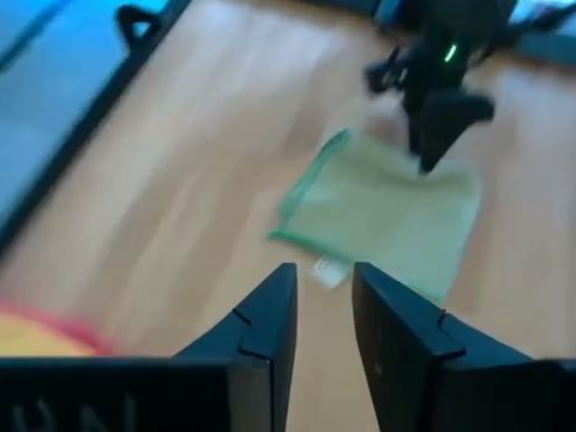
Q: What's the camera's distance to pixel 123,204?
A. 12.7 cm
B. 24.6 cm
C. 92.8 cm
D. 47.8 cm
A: D
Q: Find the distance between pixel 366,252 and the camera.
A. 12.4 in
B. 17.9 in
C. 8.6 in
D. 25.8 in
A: B
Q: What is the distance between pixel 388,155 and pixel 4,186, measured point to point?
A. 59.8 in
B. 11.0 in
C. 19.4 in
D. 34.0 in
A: A
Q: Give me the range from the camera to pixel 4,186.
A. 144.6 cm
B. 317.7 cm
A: A
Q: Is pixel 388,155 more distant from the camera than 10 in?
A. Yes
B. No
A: A
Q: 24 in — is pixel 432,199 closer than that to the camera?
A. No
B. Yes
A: B
